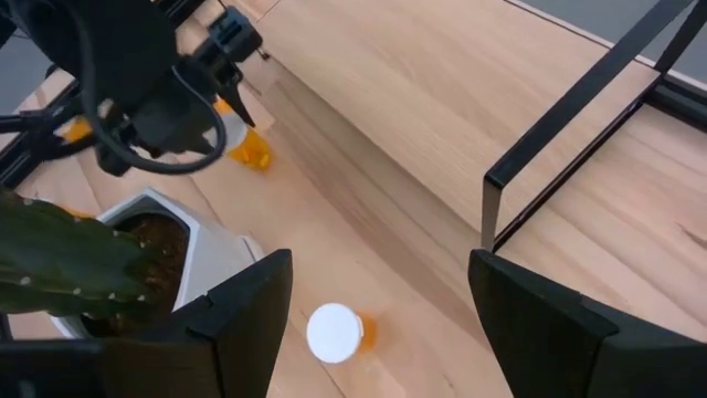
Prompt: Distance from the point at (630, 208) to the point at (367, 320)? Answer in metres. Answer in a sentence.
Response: The distance separating the point at (367, 320) and the point at (630, 208) is roughly 0.250m.

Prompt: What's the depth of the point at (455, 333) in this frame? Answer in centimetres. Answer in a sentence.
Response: The point at (455, 333) has a depth from the camera of 31.7cm.

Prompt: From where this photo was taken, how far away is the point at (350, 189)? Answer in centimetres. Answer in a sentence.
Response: The depth of the point at (350, 189) is 39.7cm.

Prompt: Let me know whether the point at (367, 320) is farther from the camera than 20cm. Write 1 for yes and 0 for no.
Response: 1

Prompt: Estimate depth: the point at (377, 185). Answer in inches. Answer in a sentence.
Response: The range from the camera to the point at (377, 185) is 15.3in.

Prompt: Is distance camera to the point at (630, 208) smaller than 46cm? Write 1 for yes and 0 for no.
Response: 1

